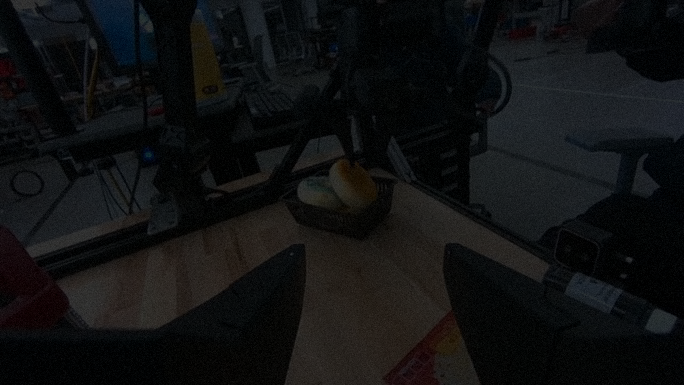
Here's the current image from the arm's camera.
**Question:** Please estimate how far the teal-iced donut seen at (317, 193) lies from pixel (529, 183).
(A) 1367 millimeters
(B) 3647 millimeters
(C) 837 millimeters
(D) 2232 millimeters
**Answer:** (D)

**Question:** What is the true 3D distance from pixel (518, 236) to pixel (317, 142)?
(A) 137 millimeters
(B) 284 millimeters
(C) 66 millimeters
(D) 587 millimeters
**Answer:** (D)

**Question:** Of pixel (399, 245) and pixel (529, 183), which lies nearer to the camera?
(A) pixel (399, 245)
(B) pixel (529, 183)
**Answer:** (A)

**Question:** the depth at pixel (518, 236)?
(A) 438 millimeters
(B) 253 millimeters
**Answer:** (A)

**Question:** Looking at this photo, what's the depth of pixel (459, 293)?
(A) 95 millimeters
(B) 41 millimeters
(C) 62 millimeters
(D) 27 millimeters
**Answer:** (A)

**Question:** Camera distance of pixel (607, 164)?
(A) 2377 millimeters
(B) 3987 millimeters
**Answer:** (A)

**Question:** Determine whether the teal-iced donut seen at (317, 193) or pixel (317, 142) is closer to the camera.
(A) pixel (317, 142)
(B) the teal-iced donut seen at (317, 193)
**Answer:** (B)

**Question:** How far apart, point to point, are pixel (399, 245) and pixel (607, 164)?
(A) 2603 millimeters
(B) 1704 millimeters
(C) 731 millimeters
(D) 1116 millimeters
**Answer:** (A)

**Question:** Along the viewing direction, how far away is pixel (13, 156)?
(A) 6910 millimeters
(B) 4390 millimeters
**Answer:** (B)

